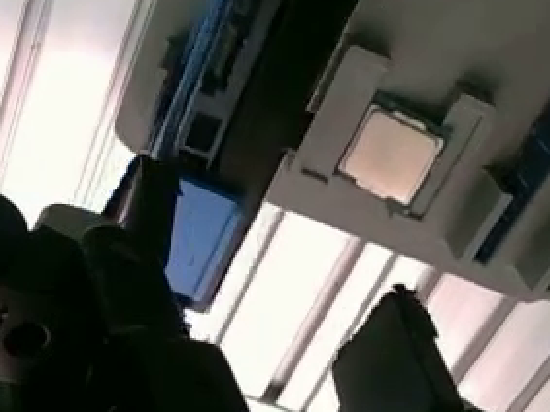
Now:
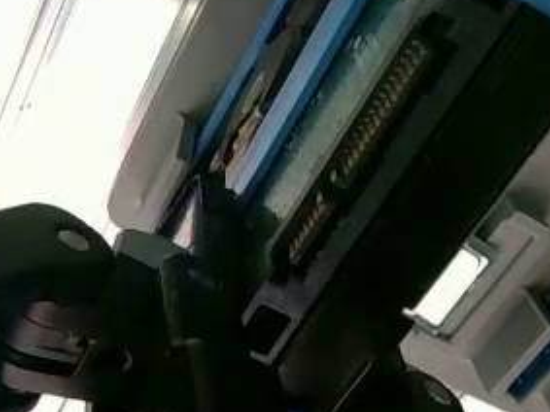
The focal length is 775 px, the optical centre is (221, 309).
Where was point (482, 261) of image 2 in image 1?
[439, 143]
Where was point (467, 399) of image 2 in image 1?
[448, 278]
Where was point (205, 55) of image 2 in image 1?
out of view
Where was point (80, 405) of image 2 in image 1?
hidden
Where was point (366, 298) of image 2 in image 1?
[269, 99]
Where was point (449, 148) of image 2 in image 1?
out of view
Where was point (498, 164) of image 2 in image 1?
out of view
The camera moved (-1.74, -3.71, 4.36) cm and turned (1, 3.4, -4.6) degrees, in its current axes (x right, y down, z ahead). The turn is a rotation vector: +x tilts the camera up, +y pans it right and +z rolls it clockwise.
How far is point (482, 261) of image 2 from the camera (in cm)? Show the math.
Match in image 1: (439, 143)
Lens distortion: small
Corrected for the turn = (439, 143) rotated by (-1, -3.4, 4.6) degrees = (401, 175)
Disparity in y = 175 - 261 = -86 px
Pixels from centre = 175 - 309 = -134 px
Depth = (focal length * move down - pixels from centre * move ahead) / disparity = (775 * (-3.71) - (-134) * 4.36) / (-86) = (-2875.25 - (-584.24)) / (-86) = -2291.01 / (-86) = 26.6 cm
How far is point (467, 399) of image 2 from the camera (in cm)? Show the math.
Match in image 1: (448, 278)
Lens distortion: small
Corrected for the turn = (448, 278) rotated by (-1, -3.4, 4.6) degrees = (400, 308)
Disparity in y = 308 - 399 = -91 px
Pixels from centre = 308 - 309 = -1 px
Depth = (focal length * move down - pixels from centre * move ahead) / disparity = (775 * (-3.71) - (-1) * 4.36) / (-91) = (-2875.25 - (-4.36)) / (-91) = -2870.89 / (-91) = 31.5 cm
